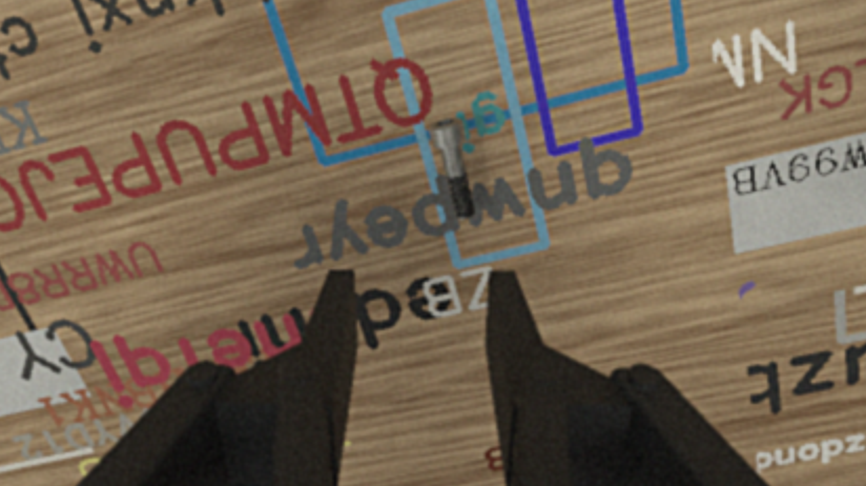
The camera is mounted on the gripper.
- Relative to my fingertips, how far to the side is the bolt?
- 12mm right
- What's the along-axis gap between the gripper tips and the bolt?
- Approximately 100mm
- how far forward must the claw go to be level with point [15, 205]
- Approximately 110mm
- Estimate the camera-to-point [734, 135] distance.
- Approximately 228mm
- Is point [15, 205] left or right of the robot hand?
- Left
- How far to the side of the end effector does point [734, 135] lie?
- 114mm right
